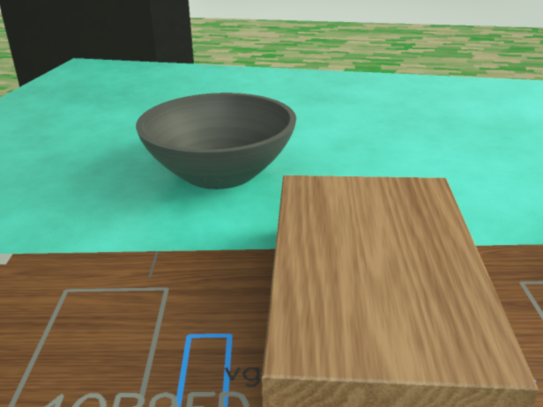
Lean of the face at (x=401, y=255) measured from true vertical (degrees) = 90
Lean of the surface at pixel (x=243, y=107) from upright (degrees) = 24
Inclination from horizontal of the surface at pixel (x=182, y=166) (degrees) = 60
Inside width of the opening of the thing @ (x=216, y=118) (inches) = 4.1
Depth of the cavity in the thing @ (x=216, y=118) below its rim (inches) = 1.5
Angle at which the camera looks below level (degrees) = 30
